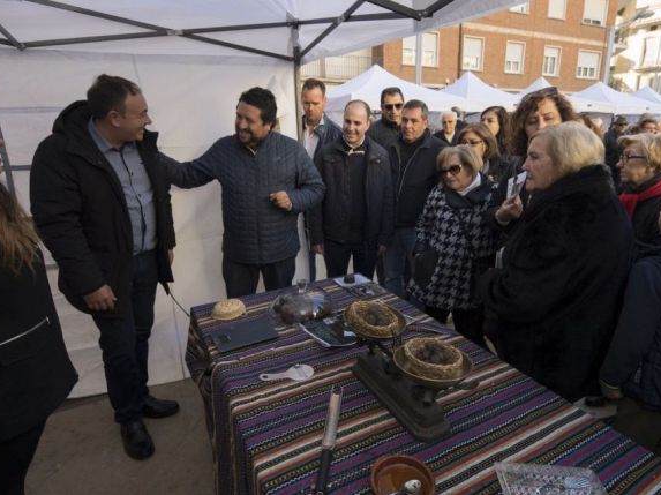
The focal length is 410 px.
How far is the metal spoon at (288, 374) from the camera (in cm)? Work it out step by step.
Edges: (259, 374), (314, 374)
Actual size across the view ≈ 19.0 cm
Apparent size = 314 − 259 = 55 px
Distance = focal length × actual size ÷ apparent size = 410 × 19.0 ÷ 55 = 141.6 cm
